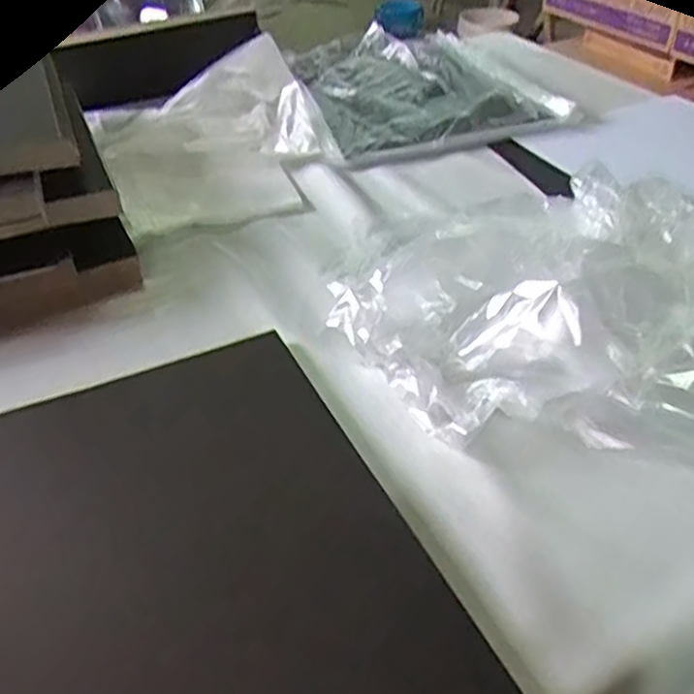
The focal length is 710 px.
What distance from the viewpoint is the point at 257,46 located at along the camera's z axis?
3.588 feet

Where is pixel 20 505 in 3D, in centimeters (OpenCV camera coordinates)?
(-29.0, 14.1, 63.4)

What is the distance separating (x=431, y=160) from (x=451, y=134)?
0.183 feet

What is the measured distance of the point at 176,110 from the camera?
3.441 ft

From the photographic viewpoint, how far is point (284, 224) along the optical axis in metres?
0.970

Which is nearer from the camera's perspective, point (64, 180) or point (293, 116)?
point (64, 180)

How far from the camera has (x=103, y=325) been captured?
83.0 centimetres

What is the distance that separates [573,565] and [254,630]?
26.2cm

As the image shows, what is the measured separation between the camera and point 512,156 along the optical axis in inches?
43.24

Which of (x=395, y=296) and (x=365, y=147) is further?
(x=365, y=147)

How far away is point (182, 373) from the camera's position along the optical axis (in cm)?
74.1

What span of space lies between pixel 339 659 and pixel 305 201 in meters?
0.637

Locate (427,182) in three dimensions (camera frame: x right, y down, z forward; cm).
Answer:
(11.9, -24.2, 104.9)

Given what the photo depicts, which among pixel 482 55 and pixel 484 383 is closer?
pixel 484 383

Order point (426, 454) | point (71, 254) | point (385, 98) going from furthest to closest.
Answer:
point (385, 98) > point (71, 254) > point (426, 454)

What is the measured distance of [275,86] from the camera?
112.9cm

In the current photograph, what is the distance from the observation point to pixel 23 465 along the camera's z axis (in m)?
0.656

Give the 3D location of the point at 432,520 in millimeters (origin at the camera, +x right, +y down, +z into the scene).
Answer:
(73, 148, 606)

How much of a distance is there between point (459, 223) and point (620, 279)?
183 mm

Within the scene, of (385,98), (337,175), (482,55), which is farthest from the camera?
(482,55)

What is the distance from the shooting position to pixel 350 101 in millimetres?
1201

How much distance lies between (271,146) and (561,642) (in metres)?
0.818

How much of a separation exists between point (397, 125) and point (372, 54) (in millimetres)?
326
